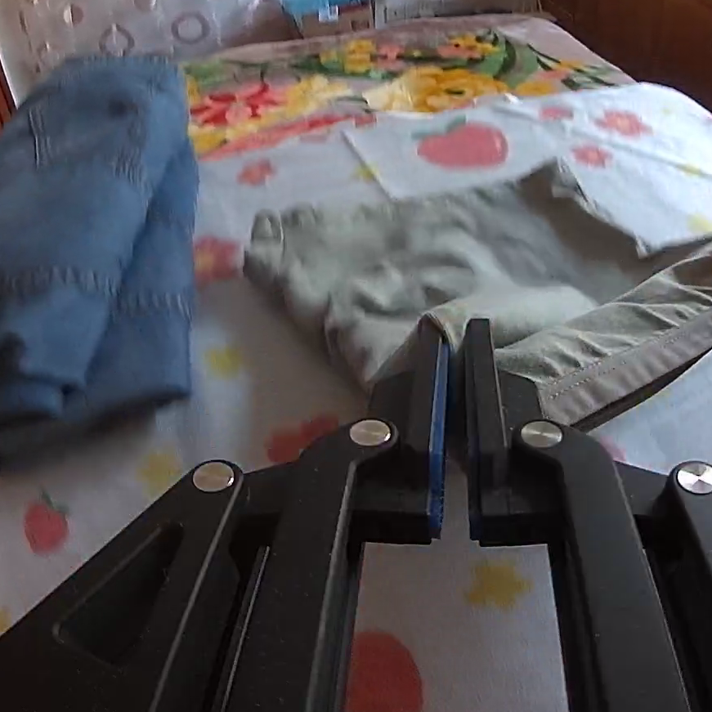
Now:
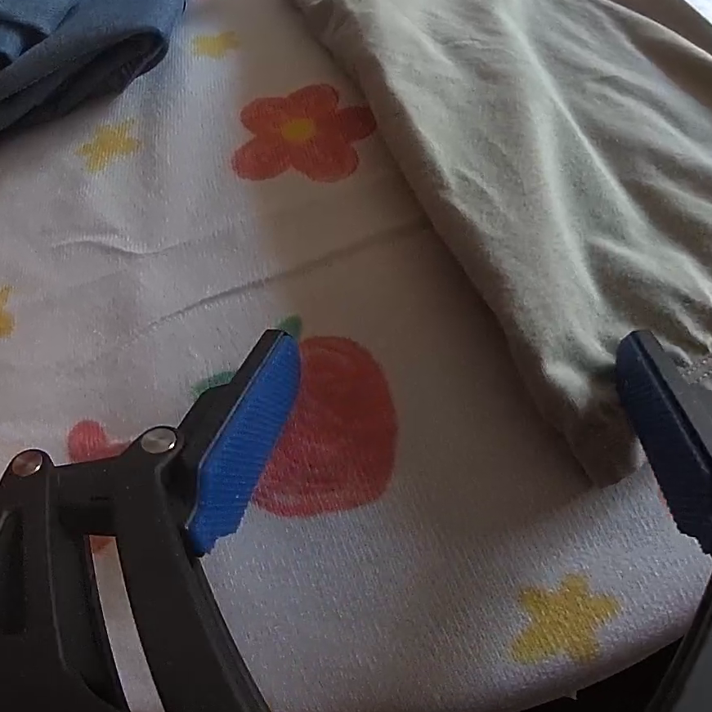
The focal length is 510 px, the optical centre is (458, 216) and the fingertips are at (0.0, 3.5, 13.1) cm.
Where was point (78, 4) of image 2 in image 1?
[100, 350]
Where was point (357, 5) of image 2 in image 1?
[340, 321]
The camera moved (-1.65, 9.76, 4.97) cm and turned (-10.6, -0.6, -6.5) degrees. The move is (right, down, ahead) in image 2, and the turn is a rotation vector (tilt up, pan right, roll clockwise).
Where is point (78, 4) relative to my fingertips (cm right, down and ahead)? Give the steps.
In image 1: (100, 350)
Lens distortion: too large to triangulate
Estimated depth ≈ 15.9 cm
Right of the camera ≈ -16.3 cm
Down from the camera ≈ -9.1 cm
From the fingertips = (right, down, depth) - fingertips = (-16.3, -9.1, 15.9) - (0.0, 3.5, 13.1) = (-16.3, -12.6, 2.8) cm
Between the fingers? no
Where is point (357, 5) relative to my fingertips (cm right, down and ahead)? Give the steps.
In image 1: (340, 321)
Lens distortion: too large to triangulate
Estimated depth ≈ 20.1 cm
Right of the camera ≈ -4.3 cm
Down from the camera ≈ -9.0 cm
From the fingertips = (right, down, depth) - fingertips = (-4.3, -9.0, 20.1) - (0.0, 3.5, 13.1) = (-4.3, -12.5, 7.0) cm
Between the fingers? no
